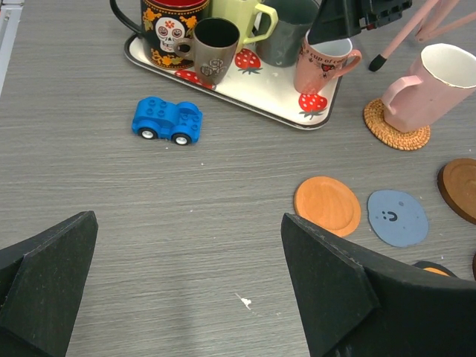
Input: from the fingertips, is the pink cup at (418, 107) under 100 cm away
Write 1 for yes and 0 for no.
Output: 1
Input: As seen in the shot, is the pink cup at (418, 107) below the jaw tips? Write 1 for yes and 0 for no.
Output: 0.
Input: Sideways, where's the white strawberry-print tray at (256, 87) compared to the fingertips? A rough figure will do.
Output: Right 11 cm.
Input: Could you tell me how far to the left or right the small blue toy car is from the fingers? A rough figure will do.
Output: Left 4 cm.
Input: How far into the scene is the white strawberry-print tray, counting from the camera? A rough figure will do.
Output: 53 cm.
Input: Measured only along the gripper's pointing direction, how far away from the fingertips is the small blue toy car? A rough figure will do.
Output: 26 cm.
